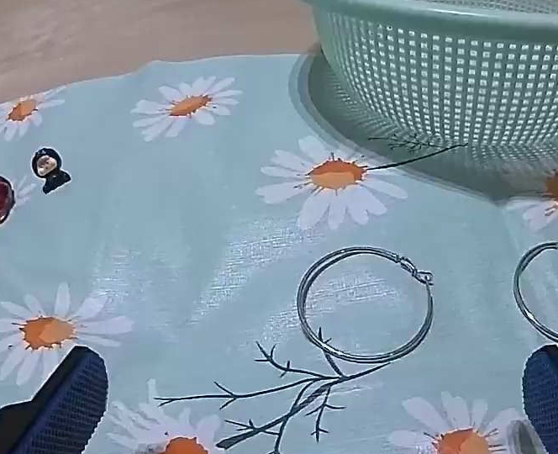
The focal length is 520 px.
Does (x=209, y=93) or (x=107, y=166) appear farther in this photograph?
(x=209, y=93)

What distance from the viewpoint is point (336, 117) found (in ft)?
0.822

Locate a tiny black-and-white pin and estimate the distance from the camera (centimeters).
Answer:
(51,171), 23.9 centimeters

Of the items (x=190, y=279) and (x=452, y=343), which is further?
(x=190, y=279)

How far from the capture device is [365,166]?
0.723 feet

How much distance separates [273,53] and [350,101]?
0.247 ft

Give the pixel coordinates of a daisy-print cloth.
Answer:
(188,247)

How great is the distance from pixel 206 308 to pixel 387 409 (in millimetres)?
70

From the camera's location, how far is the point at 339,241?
19.0 cm

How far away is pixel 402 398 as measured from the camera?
141 millimetres

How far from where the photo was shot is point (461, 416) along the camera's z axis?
0.133 metres

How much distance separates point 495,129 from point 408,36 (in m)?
0.059

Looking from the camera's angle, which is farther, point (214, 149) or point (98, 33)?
point (98, 33)

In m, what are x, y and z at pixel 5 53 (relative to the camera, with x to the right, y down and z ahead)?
(-0.258, -0.158, 0.418)

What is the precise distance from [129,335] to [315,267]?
0.069 m

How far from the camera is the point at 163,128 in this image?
258 mm

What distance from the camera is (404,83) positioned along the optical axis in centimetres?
20.4

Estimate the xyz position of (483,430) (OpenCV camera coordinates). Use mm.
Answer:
(56, 57, 129)

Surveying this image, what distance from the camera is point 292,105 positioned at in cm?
26.1

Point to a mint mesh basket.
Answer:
(482, 79)
